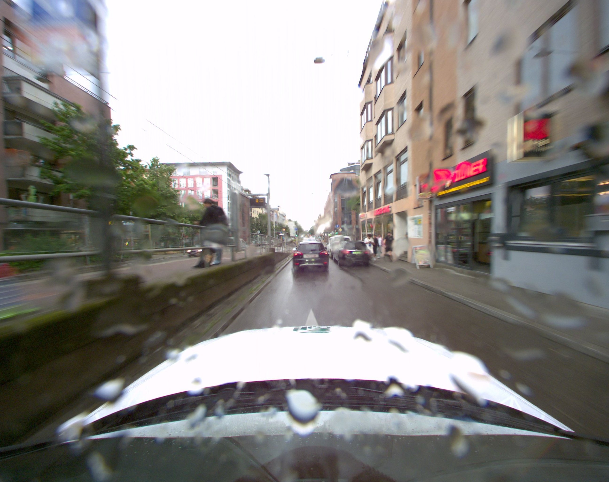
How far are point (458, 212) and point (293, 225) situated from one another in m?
30.0

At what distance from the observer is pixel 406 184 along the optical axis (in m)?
13.2

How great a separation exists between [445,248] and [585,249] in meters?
4.84

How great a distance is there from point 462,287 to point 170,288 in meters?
7.00

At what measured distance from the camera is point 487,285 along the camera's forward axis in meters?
6.48

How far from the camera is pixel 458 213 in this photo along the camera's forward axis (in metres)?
9.42

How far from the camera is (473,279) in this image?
7369mm

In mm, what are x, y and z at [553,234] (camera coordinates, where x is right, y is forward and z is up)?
(5647, 5249, 121)

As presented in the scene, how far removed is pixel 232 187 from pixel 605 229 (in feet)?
27.0

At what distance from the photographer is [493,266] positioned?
6.83 meters

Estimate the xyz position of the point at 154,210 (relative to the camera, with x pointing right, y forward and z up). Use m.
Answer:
(-14.92, 22.00, 2.77)

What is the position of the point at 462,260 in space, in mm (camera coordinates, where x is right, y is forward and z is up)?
(6710, 9946, -912)

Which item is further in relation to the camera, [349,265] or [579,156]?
[349,265]

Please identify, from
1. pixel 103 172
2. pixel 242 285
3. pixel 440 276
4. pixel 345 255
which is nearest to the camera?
pixel 103 172

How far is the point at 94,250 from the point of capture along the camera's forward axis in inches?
94.6

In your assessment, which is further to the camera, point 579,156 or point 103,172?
point 579,156

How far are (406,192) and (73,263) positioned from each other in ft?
45.8

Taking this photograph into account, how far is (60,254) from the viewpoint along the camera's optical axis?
6.95ft

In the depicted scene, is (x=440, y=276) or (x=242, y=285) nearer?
(x=242, y=285)

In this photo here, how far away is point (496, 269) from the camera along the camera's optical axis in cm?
672

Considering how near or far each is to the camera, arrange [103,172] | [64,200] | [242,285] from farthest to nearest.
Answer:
[64,200] → [242,285] → [103,172]

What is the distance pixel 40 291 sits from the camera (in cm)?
204

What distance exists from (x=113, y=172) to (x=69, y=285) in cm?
130
